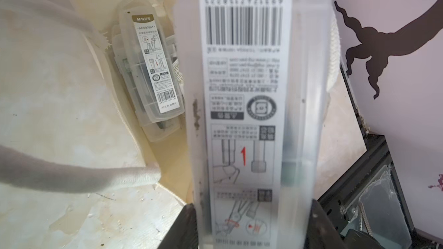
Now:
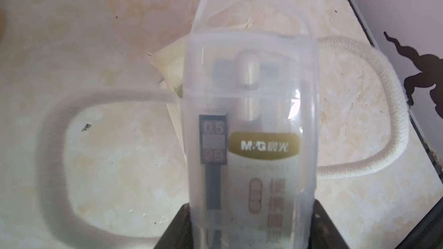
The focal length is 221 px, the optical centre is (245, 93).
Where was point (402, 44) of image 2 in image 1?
[349, 15]
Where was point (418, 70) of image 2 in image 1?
[358, 42]
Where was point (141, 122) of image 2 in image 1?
[56, 68]
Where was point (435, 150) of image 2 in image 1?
[363, 115]
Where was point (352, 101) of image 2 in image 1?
hidden
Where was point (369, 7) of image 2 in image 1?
out of view
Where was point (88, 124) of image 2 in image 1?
out of view
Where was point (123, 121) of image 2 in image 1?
[29, 65]
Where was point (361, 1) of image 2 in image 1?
out of view
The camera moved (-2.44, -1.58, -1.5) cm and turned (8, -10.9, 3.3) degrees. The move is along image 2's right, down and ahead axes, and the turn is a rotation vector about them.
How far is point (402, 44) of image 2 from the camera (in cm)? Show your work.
Match in image 1: (349, 15)
Lens distortion: small, but non-square pixels can throw off triangulation
Depth by eye ≈ 53.5 cm
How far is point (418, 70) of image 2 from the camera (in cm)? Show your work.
Match in image 1: (358, 42)
Lens distortion: small
Without the rotation = (358, 42) rotated by (-8, 10.9, -3.3) degrees = (411, 61)
Parallax in y = 61 − 70 = -9 px, too small to triangulate
Depth by eye ≈ 52.5 cm
